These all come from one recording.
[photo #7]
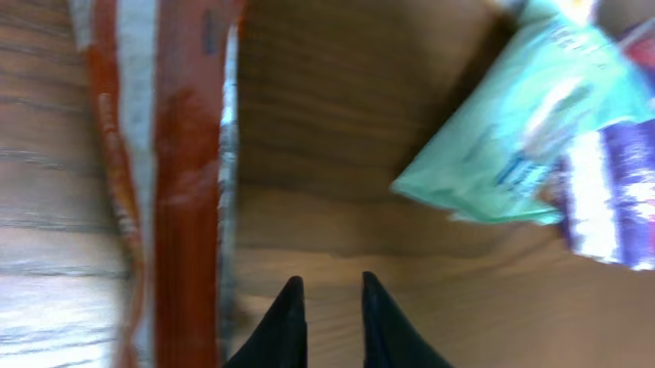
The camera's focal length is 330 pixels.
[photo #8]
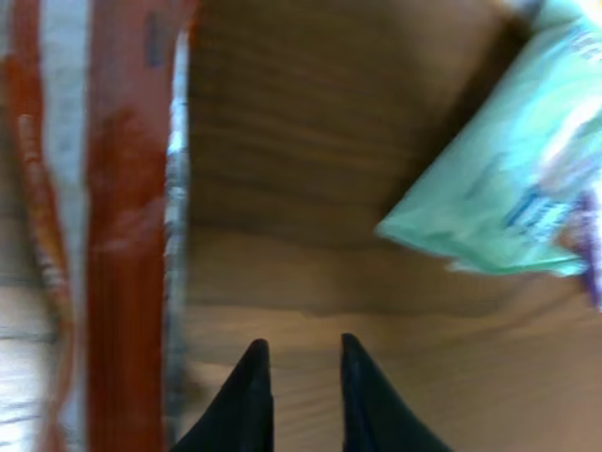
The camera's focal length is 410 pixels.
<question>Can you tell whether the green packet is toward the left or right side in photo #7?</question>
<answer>right</answer>
